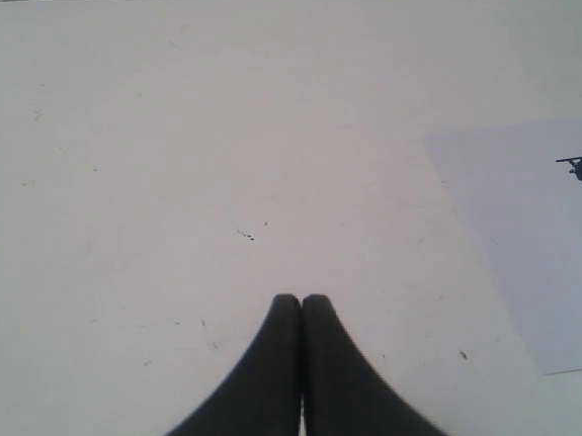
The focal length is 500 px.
Which one's further back, point column 291, row 77 or point column 106, row 399?
Point column 291, row 77

Next, the distance between point column 106, row 399 and point column 61, row 424. Use cm.
Around 2.0 centimetres

Am I right that point column 61, row 424 is closer to the camera than point column 16, row 244, or not? Return a boolean.
True

Distance of point column 274, row 100 from the lens (cm)?
Around 43.8 centimetres

How far does point column 274, row 100 sit from point column 15, row 300 (cm)?
Around 25.7 centimetres

is point column 140, row 41 further away than 110 centimetres from cam
Return a boolean.
False

Are the camera and point column 15, row 300 separated by more than 40 centimetres? Return a boolean.
False

